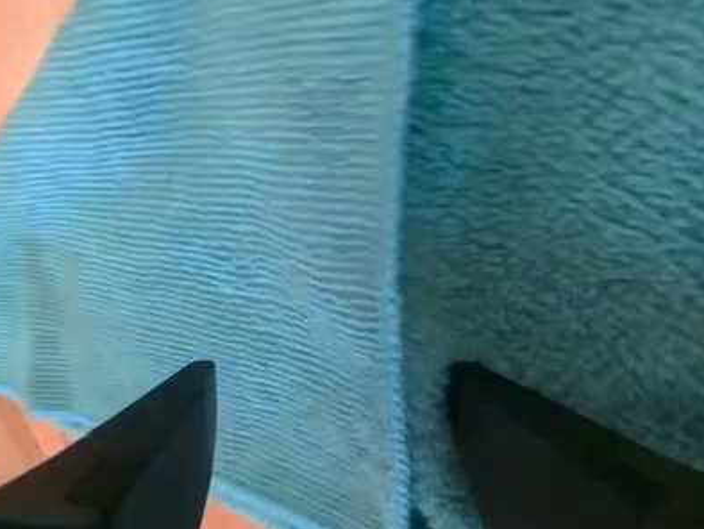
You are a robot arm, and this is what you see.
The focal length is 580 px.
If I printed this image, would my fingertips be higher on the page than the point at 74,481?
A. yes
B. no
A
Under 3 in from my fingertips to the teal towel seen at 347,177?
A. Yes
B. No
A
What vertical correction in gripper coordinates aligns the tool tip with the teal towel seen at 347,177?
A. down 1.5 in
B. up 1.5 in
B
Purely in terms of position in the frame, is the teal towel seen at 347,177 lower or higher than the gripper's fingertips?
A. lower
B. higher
B
